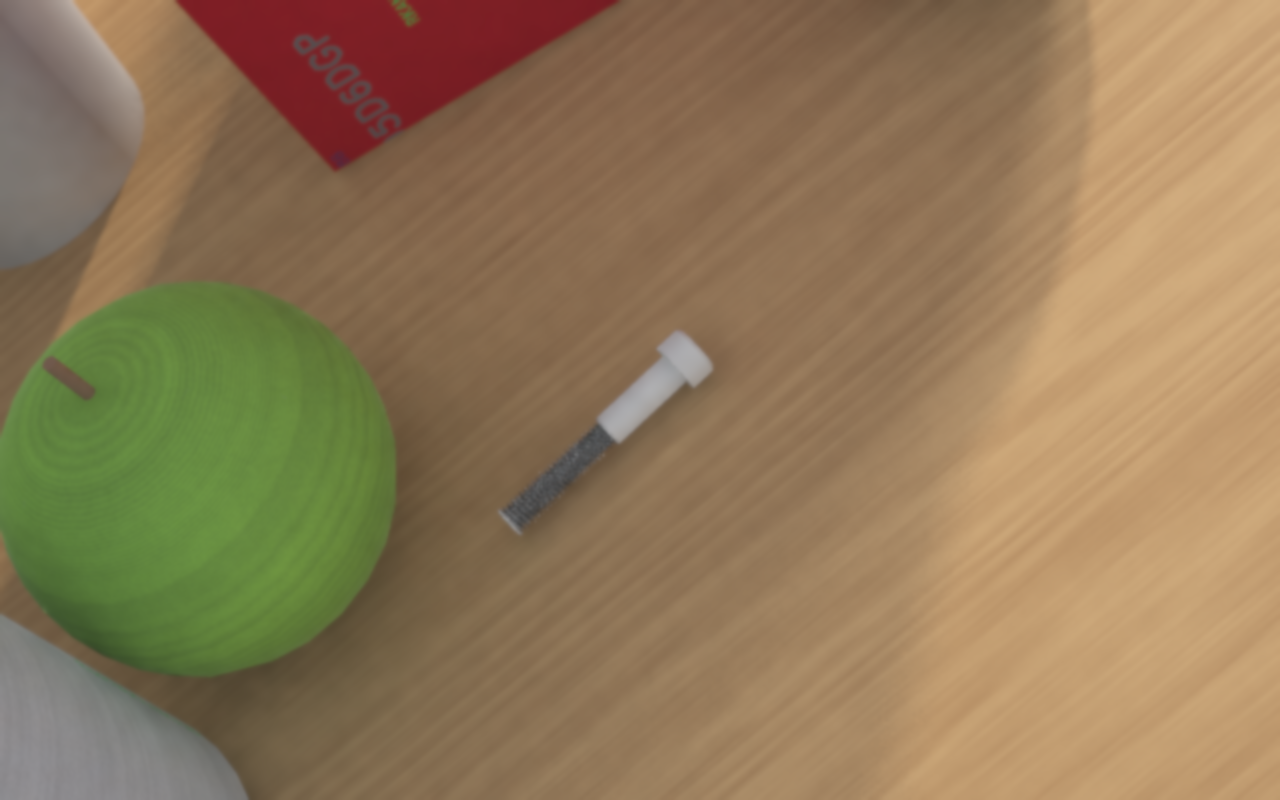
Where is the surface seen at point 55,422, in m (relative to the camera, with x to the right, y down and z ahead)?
(-0.093, 0.004, 0.330)

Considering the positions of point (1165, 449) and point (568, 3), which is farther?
point (568, 3)

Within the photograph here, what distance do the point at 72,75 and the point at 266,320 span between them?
0.380ft

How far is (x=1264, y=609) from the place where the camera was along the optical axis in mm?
300

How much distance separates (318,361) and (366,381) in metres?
0.014

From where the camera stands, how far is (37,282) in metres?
0.441

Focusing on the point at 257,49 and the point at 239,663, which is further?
the point at 257,49

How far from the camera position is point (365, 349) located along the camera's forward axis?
394mm

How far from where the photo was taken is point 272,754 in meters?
0.359

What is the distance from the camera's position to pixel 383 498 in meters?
0.346

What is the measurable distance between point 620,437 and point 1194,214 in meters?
0.101

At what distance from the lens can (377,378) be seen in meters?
0.390

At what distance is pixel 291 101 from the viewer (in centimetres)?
40.1

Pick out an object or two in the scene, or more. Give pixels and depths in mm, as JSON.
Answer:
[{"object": "bolt", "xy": [614, 425], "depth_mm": 354}]

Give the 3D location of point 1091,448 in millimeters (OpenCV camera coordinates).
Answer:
(70, 8, 323)

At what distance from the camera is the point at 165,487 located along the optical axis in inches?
12.63

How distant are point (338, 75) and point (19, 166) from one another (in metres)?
0.073

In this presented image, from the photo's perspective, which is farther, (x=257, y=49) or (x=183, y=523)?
(x=257, y=49)
